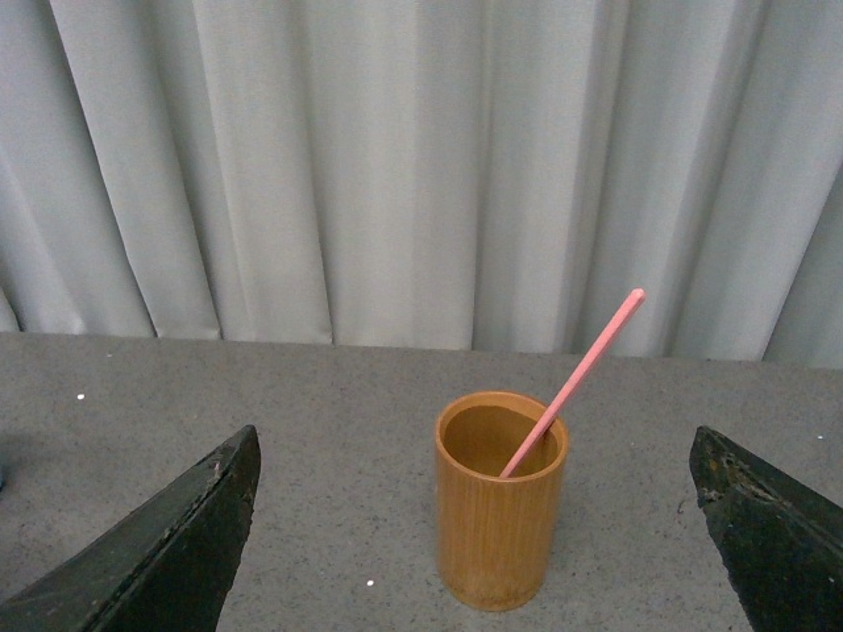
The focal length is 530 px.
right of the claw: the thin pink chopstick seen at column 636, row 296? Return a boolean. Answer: True
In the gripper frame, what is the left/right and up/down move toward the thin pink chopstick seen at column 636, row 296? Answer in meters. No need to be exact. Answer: 0.11 to the right; 0.07 down
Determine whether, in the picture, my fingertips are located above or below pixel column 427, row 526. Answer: Above
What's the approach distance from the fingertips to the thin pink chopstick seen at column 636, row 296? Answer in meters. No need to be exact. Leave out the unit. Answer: 0.19
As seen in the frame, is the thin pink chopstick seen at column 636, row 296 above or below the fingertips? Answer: Above
